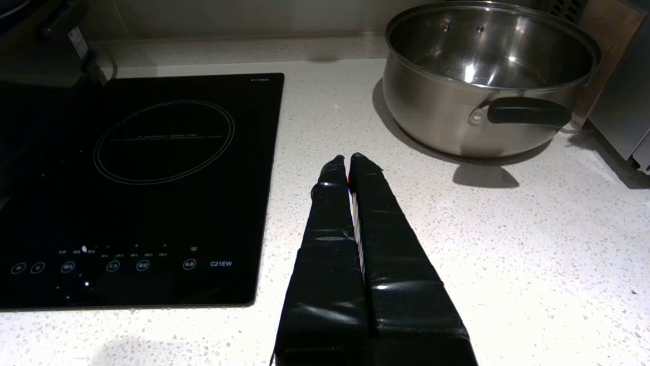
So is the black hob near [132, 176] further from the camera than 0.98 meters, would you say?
no
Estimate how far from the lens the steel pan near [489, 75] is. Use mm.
Roughly 532 millimeters.
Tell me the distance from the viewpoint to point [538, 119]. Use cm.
I'd say 32.6 centimeters.
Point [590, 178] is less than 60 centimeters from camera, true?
yes
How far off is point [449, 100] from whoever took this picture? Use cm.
Looks like 39.4 centimeters.
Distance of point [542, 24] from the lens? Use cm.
About 48.9 centimeters.
